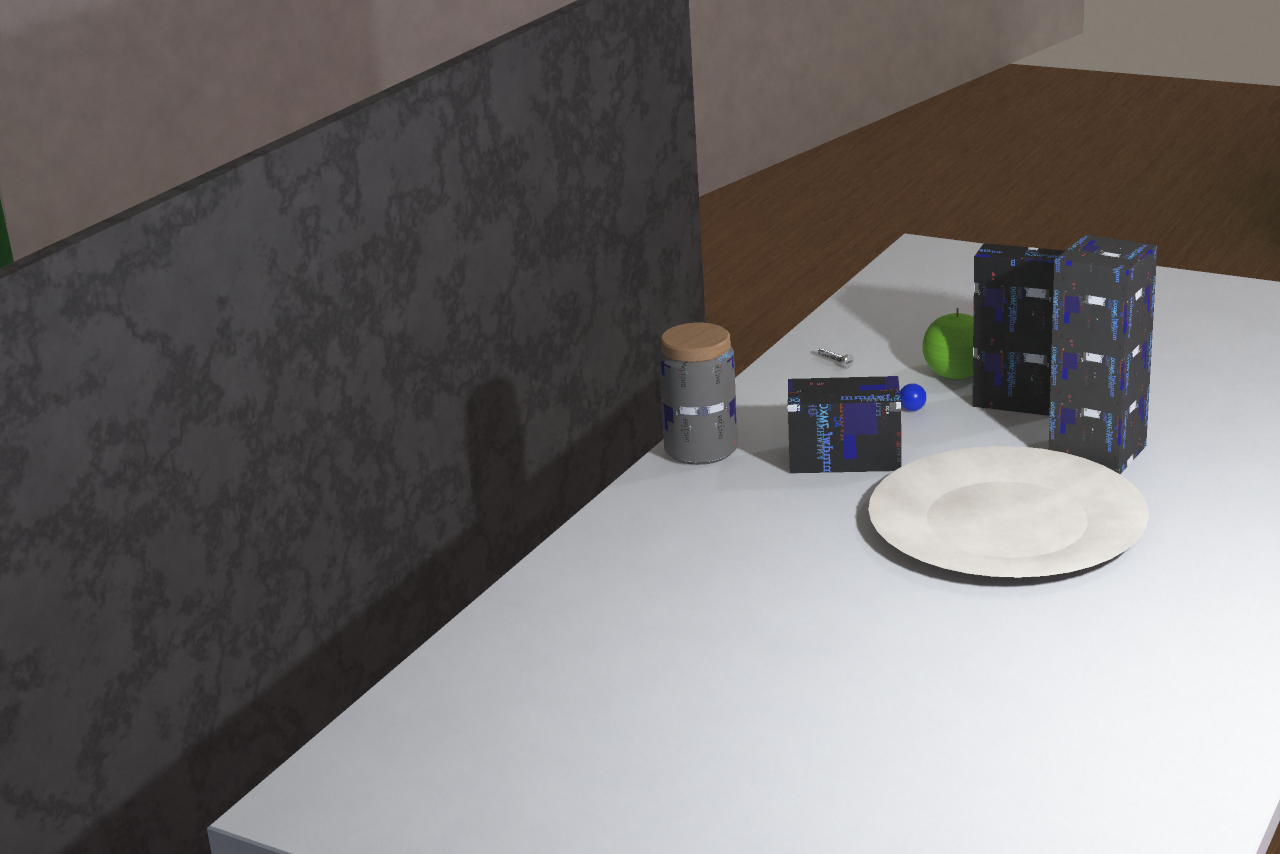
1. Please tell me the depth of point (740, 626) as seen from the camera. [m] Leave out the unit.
1.75
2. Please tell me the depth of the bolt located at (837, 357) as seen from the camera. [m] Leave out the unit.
2.24
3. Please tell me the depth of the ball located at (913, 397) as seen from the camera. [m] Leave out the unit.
2.11
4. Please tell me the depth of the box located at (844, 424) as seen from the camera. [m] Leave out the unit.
1.99
